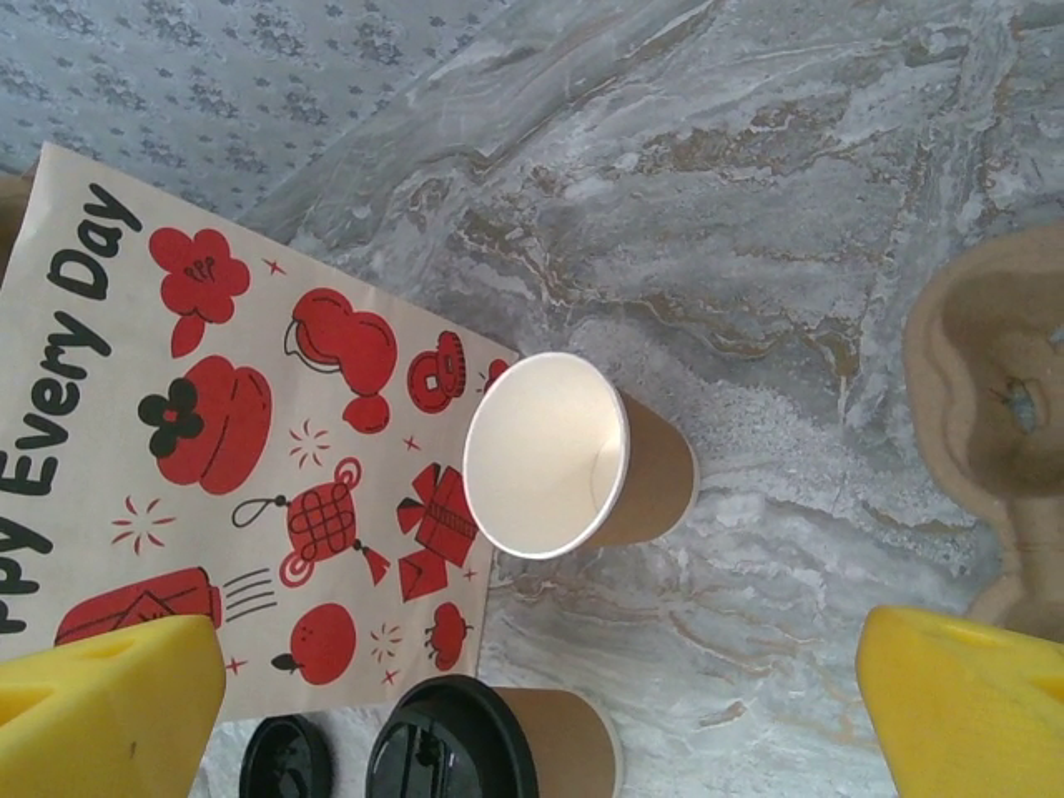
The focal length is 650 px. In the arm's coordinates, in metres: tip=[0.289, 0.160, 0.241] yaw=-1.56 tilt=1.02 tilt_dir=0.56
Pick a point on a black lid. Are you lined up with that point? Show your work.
Black lid: at (453, 740)
Where the gripper would land if it went straight down: (911, 641)
Gap right in the picture ≈ -0.141 m
Gap up in the picture ≈ -0.031 m
Picture right, in the arm's axes = (cos(yaw), sin(yaw)) = (cos(-1.56), sin(-1.56)) = (0.011, -1.000)
Picture up, in the arm's axes = (-sin(yaw), cos(yaw)) = (1.000, 0.011)
Move = gap right × picture right + gap up × picture up = -0.141 × (0.011, -1.000) + (-0.031) × (1.000, 0.011) = (-0.033, 0.141) m
New position = tip + move = (0.289, 0.160) + (-0.033, 0.141) = (0.256, 0.301) m
Length of the move = √((-0.033)² + 0.141²) = 0.145 m
Lined up (within 0.02 m)? 0.145 ≥ 0.02, so no
